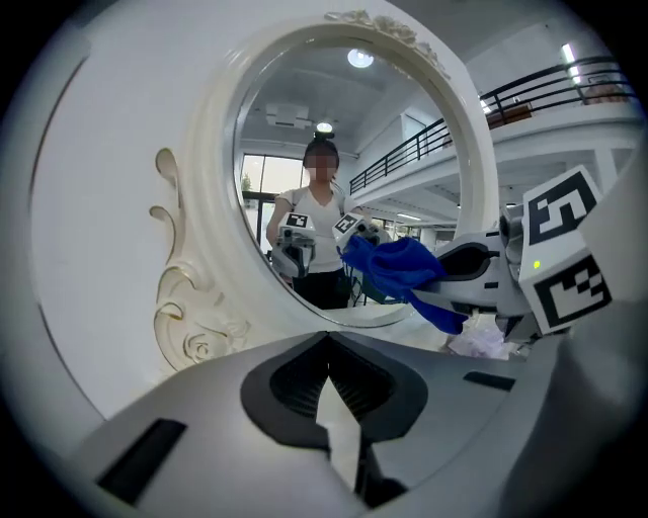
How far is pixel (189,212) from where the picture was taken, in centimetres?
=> 12 centimetres
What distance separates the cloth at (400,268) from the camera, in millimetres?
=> 148 millimetres
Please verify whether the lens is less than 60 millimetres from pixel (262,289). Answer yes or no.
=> no
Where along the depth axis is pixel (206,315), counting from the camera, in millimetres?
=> 142 millimetres
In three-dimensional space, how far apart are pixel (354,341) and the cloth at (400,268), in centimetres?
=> 9 centimetres
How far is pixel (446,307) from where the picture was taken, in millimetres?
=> 127 millimetres
